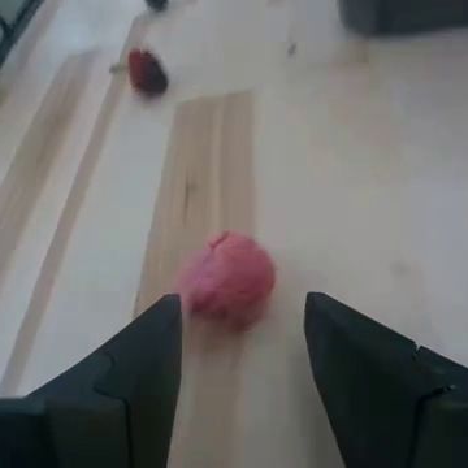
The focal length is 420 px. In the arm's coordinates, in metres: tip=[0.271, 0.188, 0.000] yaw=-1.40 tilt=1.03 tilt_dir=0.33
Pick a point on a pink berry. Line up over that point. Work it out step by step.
Pink berry: at (228, 276)
Where the gripper would land: (257, 337)
Offset right in the picture ≈ -0.004 m
Offset up in the picture ≈ 0.010 m
Picture right, in the arm's axes = (cos(yaw), sin(yaw)) = (cos(-1.40), sin(-1.40)) = (0.170, -0.985)
Picture up, in the arm's axes = (-sin(yaw), cos(yaw)) = (0.985, 0.170)
Move = offset right × picture right + offset up × picture up = -0.004 × (0.170, -0.985) + 0.010 × (0.985, 0.170) = (0.009, 0.006) m
New position = tip + move = (0.271, 0.188) + (0.009, 0.006) = (0.280, 0.194) m
Distance to move = √(0.009² + 0.006²) = 0.011 m
Already lined up (within 0.02 m)? 0.011 < 0.02, so yes
